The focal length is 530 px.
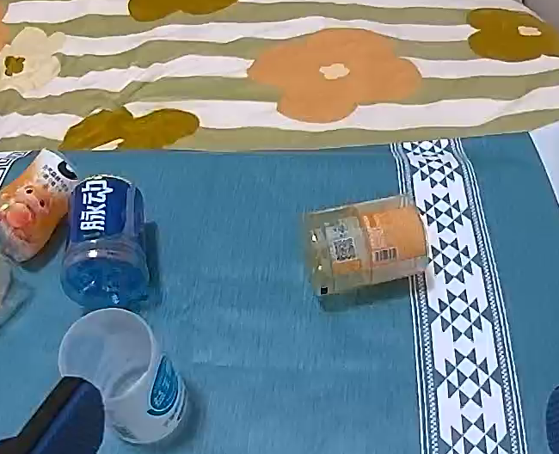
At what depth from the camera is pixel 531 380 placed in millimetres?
320

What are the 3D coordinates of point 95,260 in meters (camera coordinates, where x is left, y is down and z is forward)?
(0.126, 0.023, 0.344)

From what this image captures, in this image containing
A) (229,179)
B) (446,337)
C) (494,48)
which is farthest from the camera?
(494,48)

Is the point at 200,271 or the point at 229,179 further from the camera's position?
the point at 229,179

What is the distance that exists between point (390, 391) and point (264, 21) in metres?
0.845

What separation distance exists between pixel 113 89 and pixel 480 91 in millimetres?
639

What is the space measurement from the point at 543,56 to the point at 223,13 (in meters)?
0.637

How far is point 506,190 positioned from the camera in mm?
437

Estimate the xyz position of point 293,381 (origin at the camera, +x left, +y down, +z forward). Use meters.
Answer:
(-0.009, 0.102, 0.338)

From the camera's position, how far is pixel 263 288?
0.388 meters

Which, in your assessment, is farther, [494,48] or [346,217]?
[494,48]

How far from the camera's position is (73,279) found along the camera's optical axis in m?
0.349

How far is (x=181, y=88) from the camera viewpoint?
877 millimetres

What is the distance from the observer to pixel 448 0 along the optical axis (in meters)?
1.041

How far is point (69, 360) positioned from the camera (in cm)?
28.5

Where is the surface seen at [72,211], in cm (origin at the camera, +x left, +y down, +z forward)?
(15.6, -1.2, 37.6)

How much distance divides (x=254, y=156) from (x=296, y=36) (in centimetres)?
55.4

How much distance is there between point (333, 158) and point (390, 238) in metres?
0.151

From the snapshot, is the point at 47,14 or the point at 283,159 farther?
the point at 47,14

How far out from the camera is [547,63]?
32.81 inches

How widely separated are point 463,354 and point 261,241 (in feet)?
0.583

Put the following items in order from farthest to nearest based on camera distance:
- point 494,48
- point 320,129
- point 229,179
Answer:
point 494,48 > point 320,129 > point 229,179

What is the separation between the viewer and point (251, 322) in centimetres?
37.1
